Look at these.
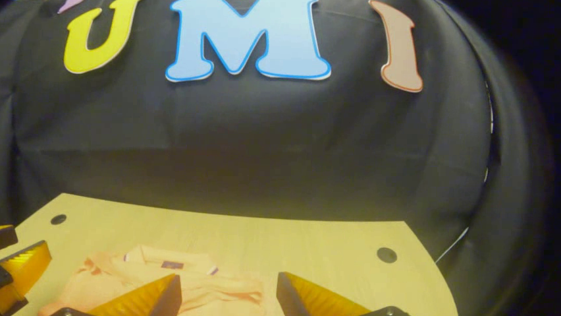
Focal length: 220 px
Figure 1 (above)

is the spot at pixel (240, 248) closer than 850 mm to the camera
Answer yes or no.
yes
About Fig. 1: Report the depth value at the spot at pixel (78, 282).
165 mm
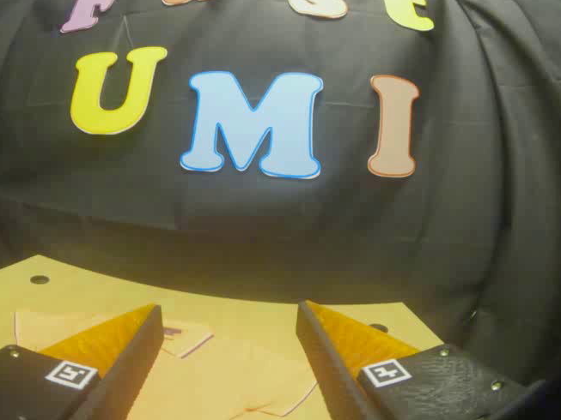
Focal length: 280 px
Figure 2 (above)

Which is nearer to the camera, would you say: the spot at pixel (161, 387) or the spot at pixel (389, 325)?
the spot at pixel (161, 387)
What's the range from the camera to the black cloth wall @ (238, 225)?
652 mm
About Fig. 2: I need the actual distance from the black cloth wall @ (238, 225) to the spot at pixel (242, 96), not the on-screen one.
362 mm
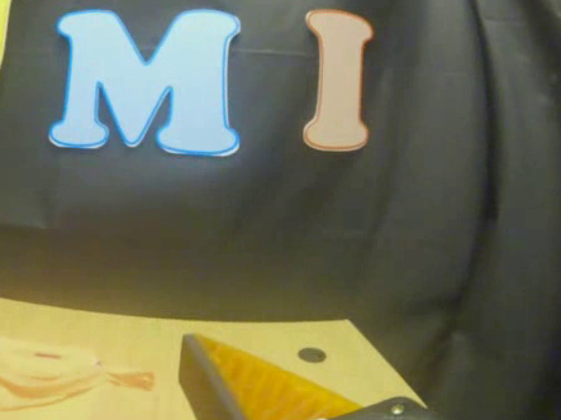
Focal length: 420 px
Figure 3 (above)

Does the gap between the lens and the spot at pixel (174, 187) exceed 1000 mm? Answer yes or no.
no
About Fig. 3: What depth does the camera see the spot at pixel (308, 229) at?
803 mm
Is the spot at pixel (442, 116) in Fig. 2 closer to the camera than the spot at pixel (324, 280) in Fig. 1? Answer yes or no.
no
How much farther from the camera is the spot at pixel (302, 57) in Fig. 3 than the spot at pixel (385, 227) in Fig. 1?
272 mm
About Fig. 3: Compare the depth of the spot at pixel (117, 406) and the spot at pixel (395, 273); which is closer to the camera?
the spot at pixel (117, 406)
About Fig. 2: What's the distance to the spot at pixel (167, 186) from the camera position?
634 mm
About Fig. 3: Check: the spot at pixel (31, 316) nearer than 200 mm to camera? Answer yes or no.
no
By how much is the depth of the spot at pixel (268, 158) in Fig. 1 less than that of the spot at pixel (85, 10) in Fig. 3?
172 mm
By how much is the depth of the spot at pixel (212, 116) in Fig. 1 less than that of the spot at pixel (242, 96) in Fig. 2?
210 mm
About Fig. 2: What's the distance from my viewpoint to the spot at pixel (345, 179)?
657 mm
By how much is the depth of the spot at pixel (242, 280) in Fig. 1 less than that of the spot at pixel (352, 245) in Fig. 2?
397 mm
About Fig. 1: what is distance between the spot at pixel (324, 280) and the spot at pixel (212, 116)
418 mm
